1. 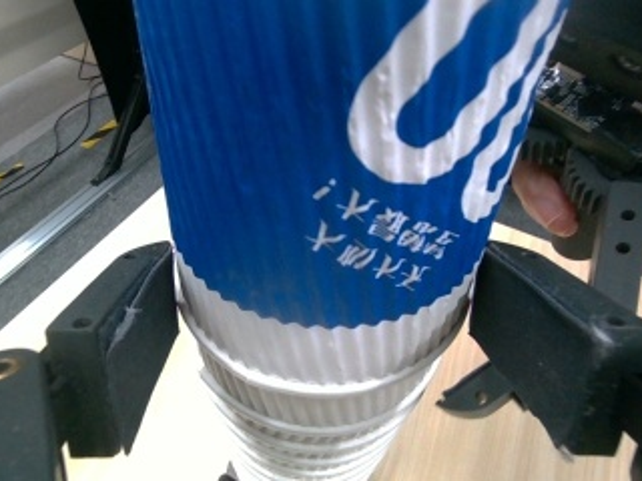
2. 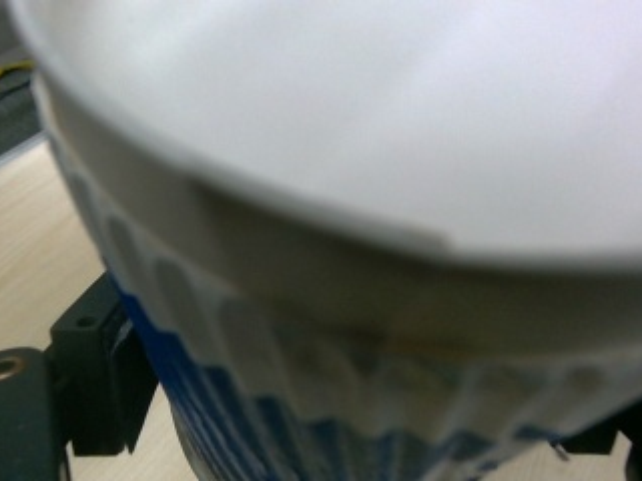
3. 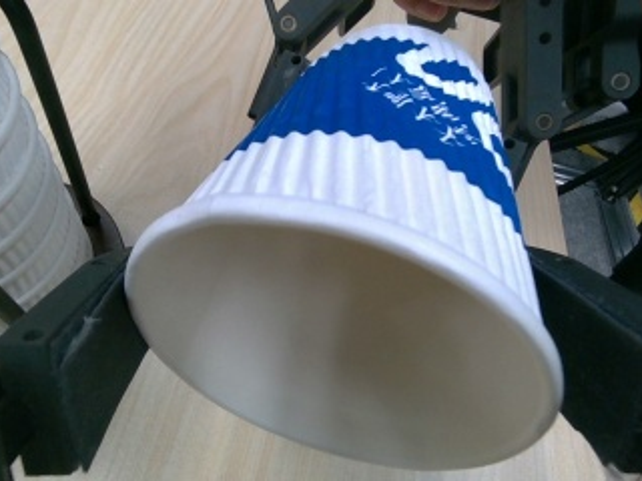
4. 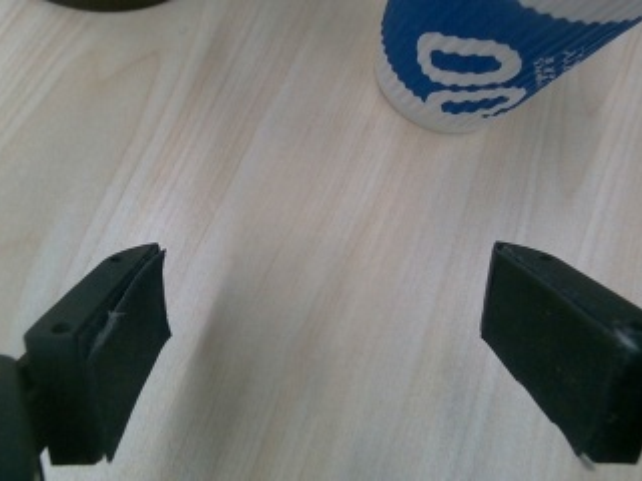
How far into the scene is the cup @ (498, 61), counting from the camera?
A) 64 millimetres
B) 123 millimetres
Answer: B)
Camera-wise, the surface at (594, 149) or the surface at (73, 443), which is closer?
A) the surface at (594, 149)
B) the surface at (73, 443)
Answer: B)
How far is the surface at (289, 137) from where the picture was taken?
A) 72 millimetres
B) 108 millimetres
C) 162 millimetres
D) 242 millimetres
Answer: C)
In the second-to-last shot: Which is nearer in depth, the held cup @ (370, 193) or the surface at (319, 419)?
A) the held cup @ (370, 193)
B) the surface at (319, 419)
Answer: A)
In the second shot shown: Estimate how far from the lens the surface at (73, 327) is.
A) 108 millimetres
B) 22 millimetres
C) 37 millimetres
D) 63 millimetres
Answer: D)
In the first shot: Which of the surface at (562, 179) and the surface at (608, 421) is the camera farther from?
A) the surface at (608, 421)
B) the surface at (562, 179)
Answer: B)
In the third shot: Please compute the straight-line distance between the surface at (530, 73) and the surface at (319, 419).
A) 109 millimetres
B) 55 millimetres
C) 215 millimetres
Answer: A)
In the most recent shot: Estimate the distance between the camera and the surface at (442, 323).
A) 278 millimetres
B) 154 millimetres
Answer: B)
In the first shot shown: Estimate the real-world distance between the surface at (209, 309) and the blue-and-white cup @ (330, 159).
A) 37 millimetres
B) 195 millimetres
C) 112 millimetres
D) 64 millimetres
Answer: A)
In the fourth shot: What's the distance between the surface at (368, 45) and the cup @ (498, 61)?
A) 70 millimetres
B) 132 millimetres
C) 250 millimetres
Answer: A)
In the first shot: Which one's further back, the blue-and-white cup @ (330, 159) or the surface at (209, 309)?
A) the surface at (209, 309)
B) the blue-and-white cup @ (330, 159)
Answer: A)
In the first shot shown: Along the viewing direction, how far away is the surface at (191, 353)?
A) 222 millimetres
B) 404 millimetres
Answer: B)
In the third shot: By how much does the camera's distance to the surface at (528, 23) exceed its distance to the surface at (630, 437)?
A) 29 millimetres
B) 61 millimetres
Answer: B)
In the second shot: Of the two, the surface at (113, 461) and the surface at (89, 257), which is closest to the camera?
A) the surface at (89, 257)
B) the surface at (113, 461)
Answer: B)
